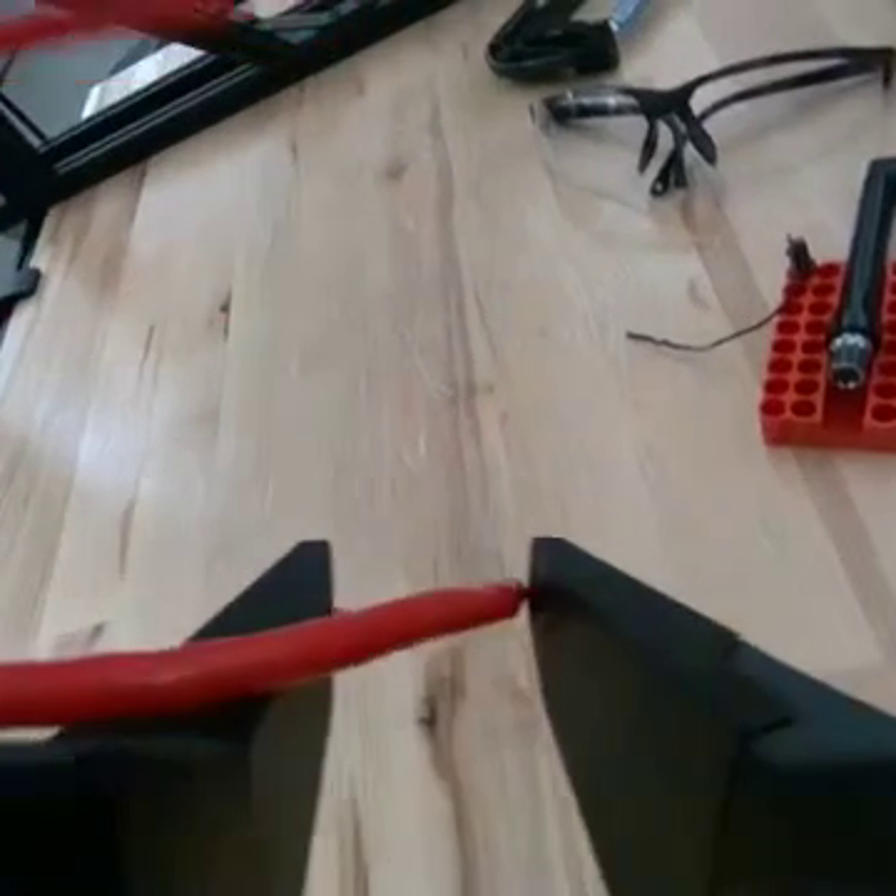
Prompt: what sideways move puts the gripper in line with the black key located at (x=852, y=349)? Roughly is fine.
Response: 0.13 m right

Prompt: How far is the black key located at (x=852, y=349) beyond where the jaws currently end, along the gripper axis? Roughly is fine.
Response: 0.13 m

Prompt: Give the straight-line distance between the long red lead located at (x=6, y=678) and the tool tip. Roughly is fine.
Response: 0.06 m

